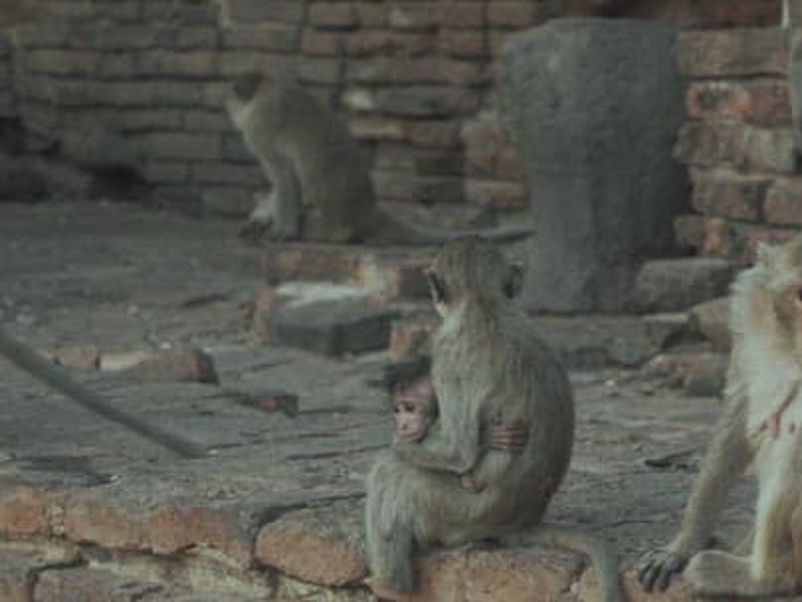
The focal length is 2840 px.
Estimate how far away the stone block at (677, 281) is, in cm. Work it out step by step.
Edge pixels: (632, 287), (731, 280)
Real size ≈ 35.7 cm
Size in pixels = √((731 - 632)² + (287 - 280)²) = 99 px
Distance from the camera = focal length · real size / size in pixels = 2840 · 35.7 / 99 = 1024.1 cm
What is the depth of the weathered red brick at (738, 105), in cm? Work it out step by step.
Edge pixels: (685, 101), (788, 101)
Real size ≈ 37.0 cm
Size in pixels = 788 - 685 = 103 px
Distance from the camera = focal length · real size / size in pixels = 2840 · 37.0 / 103 = 1020.2 cm
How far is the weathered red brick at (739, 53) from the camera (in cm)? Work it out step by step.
Edge pixels: (678, 55), (787, 51)
Real size ≈ 39.2 cm
Size in pixels = √((787 - 678)² + (55 - 51)²) = 109 px
Distance from the camera = focal length · real size / size in pixels = 2840 · 39.2 / 109 = 1021.4 cm
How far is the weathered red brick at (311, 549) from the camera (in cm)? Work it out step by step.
Edge pixels: (254, 547), (362, 548)
Real size ≈ 24.0 cm
Size in pixels = √((362 - 254)² + (548 - 547)²) = 108 px
Distance from the camera = focal length · real size / size in pixels = 2840 · 24.0 / 108 = 631.1 cm
